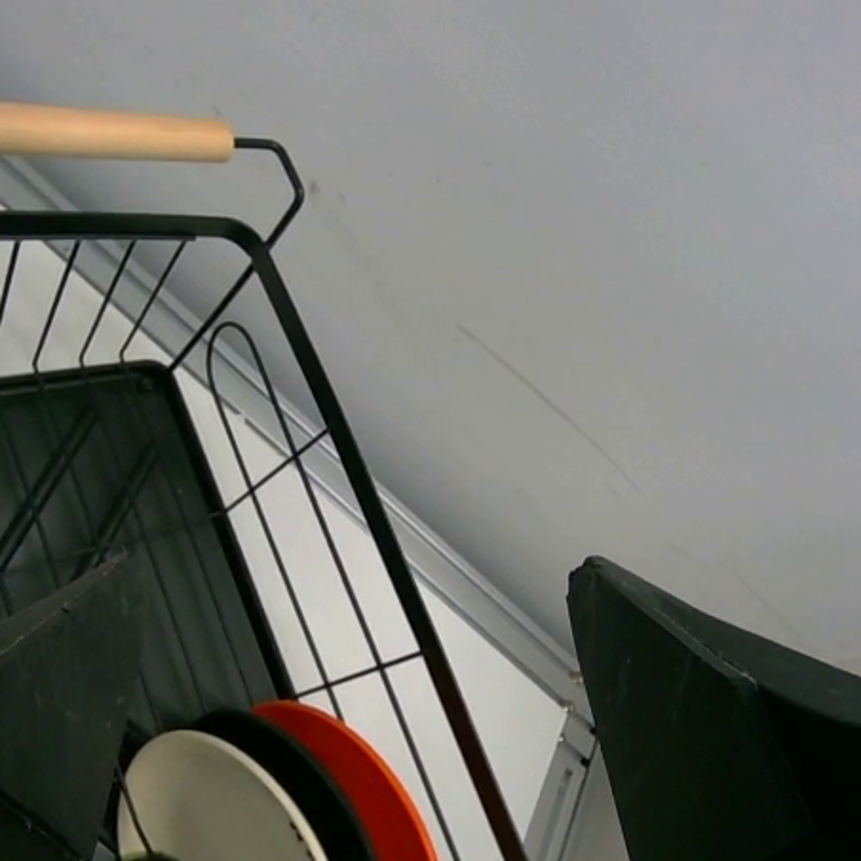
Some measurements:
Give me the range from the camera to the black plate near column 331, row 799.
Roughly 31.4 cm from the viewpoint.
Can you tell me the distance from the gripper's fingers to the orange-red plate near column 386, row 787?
That's about 21.5 cm.
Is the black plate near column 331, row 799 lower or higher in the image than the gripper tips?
The black plate near column 331, row 799 is lower in the image.
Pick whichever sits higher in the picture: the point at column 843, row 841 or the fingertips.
The fingertips are higher in the picture.
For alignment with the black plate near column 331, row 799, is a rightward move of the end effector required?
no
